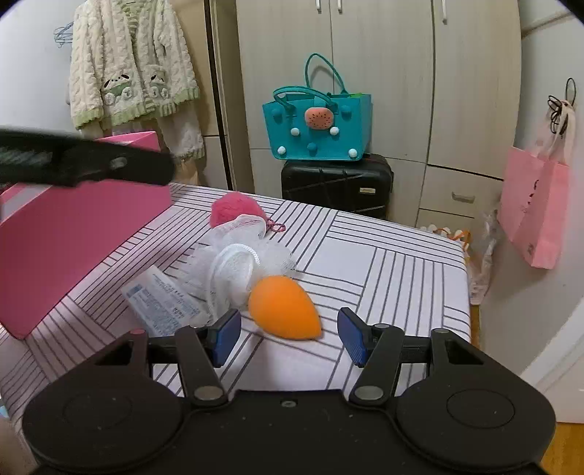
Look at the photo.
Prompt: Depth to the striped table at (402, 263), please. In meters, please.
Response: 0.239 m

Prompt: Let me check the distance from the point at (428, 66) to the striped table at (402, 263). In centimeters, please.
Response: 83.6 cm

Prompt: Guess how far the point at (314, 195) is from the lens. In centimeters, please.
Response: 84.2 cm

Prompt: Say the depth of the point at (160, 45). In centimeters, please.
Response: 78.0 cm

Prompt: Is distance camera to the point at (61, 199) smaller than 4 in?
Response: No

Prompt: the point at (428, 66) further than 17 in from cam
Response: Yes

